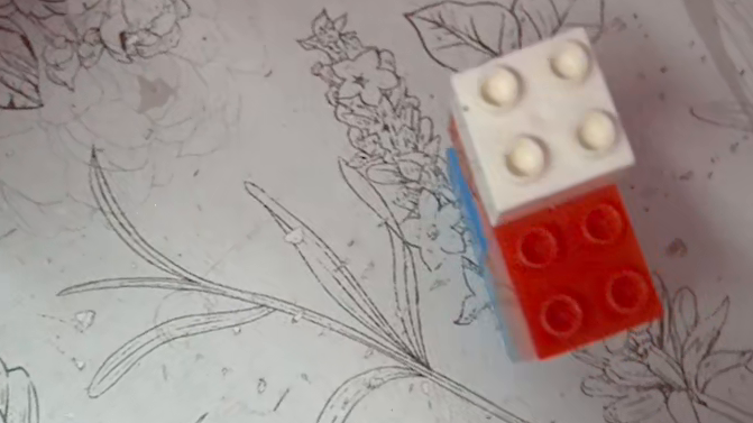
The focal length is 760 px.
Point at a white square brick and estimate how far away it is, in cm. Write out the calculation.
Pixel: (544, 145)
Edges: (508, 52), (564, 198)
Size in the image = √((564 - 508)² + (198 - 52)²) = 156 px
Actual size ≈ 3.3 cm
Distance = focal length · actual size / size in the image = 760 · 3.3 / 156 = 16.1 cm
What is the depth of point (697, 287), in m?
0.235
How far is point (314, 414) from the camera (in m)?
0.242
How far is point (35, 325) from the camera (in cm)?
25.6
